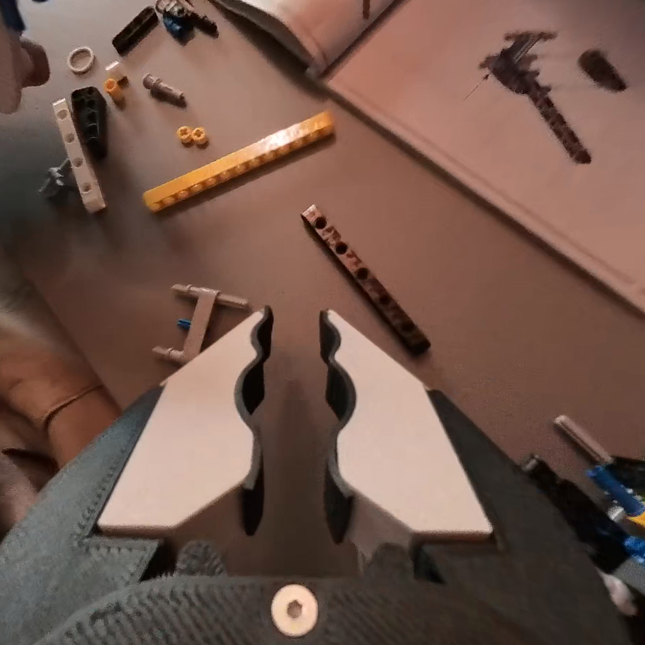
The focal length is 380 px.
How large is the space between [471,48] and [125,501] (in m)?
0.24

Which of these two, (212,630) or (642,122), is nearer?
(212,630)

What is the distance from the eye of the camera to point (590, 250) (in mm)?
176

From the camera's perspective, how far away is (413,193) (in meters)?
0.19

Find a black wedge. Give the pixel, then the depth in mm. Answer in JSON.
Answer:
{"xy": [88, 117], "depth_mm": 208}

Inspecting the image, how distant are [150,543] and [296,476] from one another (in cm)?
11.5

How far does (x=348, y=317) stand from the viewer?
7.11 inches

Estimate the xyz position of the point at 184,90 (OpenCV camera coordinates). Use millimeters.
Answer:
(-77, -127, 215)

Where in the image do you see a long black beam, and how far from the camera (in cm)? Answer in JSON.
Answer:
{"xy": [364, 280], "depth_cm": 17.7}

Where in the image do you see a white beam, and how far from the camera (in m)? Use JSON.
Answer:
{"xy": [79, 157], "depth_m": 0.201}

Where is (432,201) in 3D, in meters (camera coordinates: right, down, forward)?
(0.051, -0.057, 0.191)

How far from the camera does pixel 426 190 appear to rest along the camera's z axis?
19.2 cm

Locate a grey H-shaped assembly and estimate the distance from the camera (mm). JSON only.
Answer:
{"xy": [201, 320], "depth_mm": 177}

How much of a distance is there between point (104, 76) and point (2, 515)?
0.23 m

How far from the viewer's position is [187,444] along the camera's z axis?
7.5 cm

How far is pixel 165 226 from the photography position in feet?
0.65

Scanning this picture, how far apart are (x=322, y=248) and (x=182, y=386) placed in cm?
11.5

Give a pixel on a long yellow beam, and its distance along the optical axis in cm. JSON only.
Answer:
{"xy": [241, 162], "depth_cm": 19.5}

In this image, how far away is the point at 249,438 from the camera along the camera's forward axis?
0.254 feet

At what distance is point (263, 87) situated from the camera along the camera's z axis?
0.21 meters

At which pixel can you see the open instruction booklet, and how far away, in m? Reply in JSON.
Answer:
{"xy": [508, 113], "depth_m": 0.194}

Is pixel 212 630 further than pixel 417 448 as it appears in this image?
No
